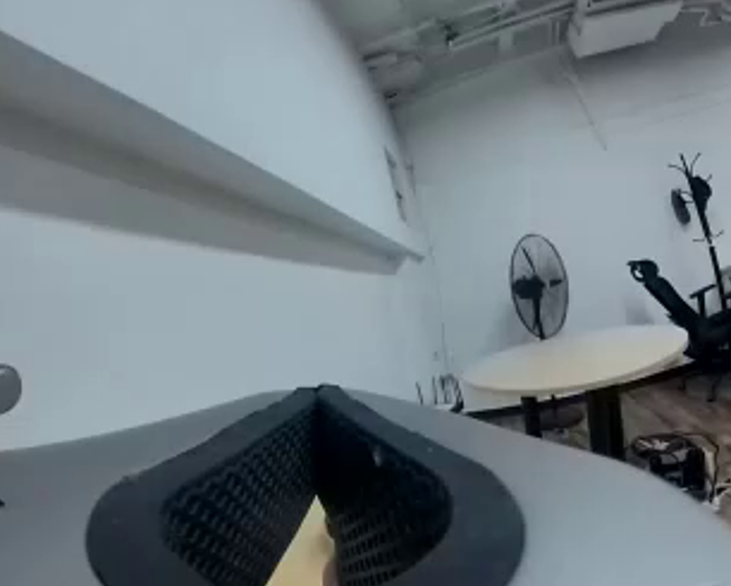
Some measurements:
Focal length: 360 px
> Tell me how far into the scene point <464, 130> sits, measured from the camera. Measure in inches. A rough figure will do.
Around 125 in.
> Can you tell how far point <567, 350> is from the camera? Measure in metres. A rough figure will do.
The depth is 1.72 m.
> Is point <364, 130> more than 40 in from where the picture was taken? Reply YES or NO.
YES.
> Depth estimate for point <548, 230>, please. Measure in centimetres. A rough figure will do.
The camera is 297 cm from point <548, 230>.
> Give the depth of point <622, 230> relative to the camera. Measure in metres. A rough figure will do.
It's 2.79 m away.
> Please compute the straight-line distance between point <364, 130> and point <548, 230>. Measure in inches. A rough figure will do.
76 in or so.
